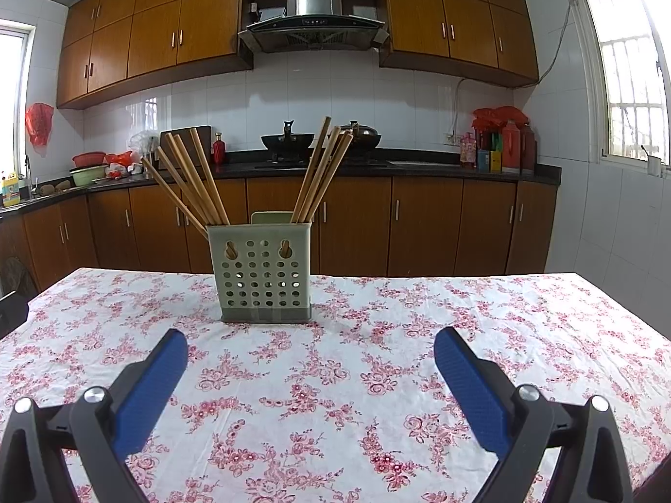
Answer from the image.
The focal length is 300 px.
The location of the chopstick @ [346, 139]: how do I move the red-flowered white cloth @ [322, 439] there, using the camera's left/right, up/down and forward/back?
2.8cm right, 28.1cm up, 7.7cm forward
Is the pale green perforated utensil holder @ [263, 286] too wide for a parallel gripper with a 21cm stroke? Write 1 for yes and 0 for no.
0
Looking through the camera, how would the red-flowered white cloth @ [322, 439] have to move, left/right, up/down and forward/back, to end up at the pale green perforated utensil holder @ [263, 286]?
7.3cm left, 11.7cm up, 16.7cm forward
